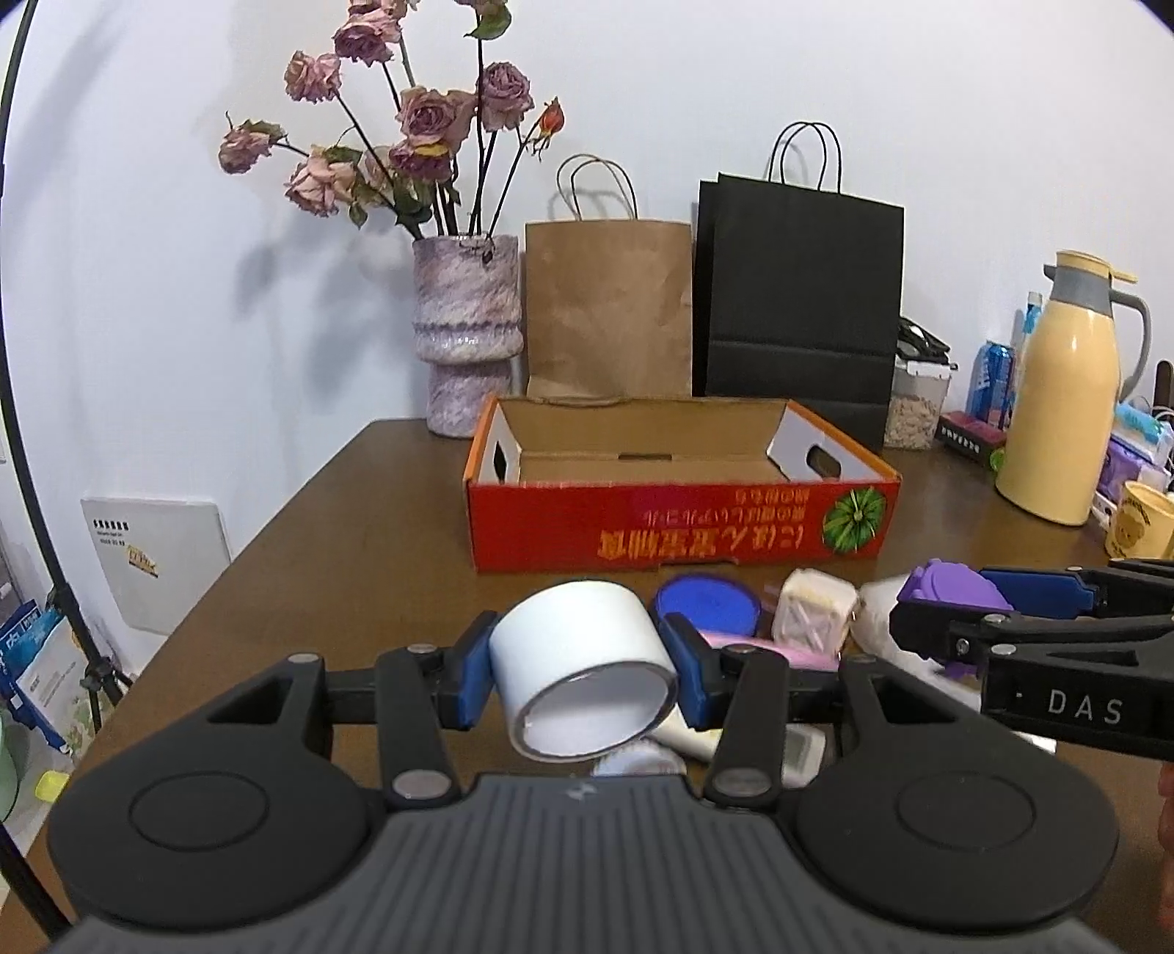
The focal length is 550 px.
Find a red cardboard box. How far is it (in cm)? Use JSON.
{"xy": [821, 485], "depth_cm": 36.9}
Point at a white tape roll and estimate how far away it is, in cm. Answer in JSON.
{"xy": [601, 657], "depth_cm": 11.2}
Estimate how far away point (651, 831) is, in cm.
5.1
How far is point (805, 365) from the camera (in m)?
0.612
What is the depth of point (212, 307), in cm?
66.9
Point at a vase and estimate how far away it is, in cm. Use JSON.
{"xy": [467, 326], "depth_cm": 57.8}
